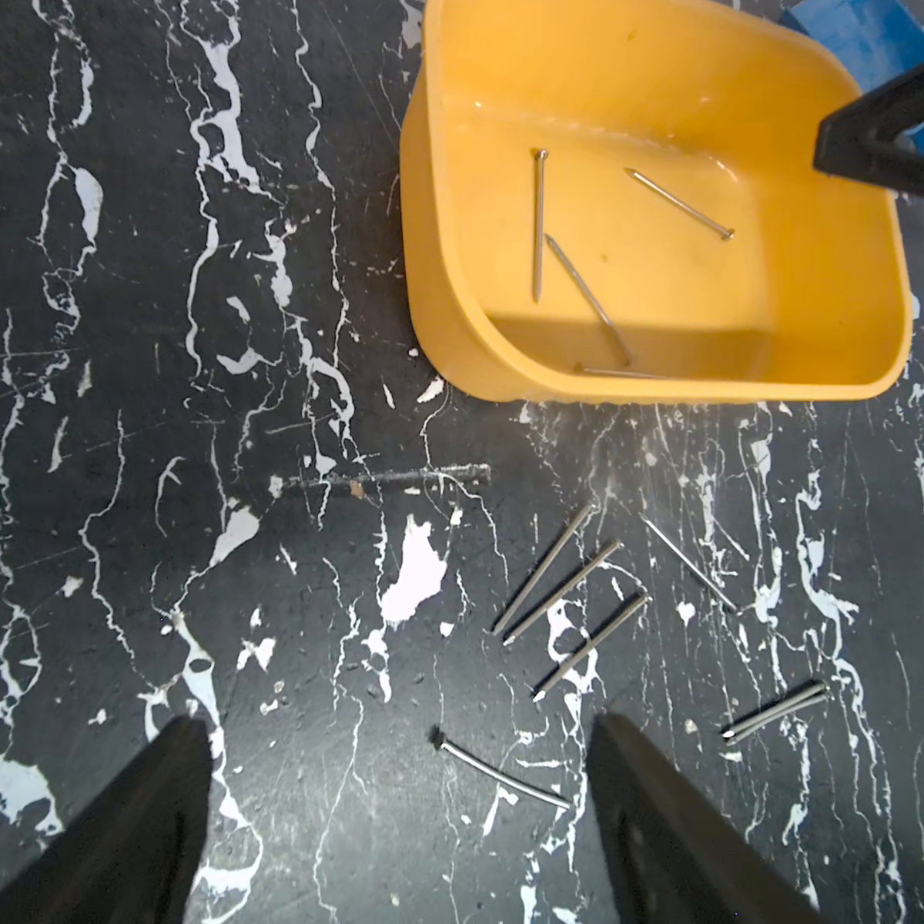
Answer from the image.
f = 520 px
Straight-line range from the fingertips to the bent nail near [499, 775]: 14.2 centimeters.
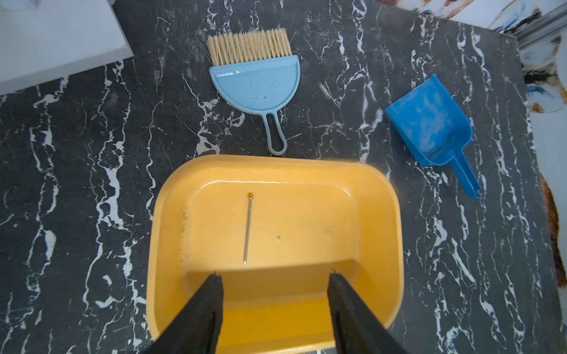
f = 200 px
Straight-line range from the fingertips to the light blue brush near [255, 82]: 22.5 centimeters.
